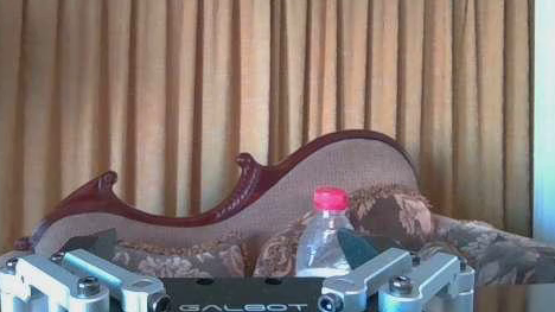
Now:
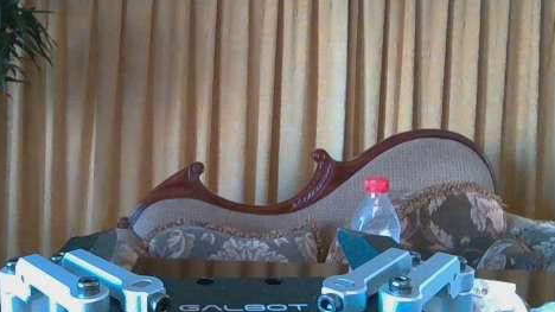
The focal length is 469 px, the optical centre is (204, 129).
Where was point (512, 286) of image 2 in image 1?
out of view
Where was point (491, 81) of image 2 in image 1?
[409, 81]
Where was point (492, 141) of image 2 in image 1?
[412, 141]
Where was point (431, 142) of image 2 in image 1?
[357, 144]
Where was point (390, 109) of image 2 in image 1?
[314, 110]
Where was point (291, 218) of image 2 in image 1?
[215, 230]
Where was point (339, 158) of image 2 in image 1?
[264, 162]
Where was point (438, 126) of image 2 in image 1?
[361, 126]
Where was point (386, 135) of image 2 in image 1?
[310, 137]
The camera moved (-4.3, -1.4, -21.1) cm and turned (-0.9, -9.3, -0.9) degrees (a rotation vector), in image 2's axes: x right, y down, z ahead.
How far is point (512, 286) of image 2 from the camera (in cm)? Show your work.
In image 1: out of view, so can't triangulate
Estimated depth: about 64.1 cm
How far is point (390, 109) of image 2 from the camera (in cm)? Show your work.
In image 1: (314, 110)
Lens distortion: small
With the camera's turn undone = (314, 110) rotated by (0.9, 9.3, 0.9) degrees = (399, 104)
Parallax in x = 399 - 390 = 9 px, too small to triangulate
Estimated depth: about 270.3 cm
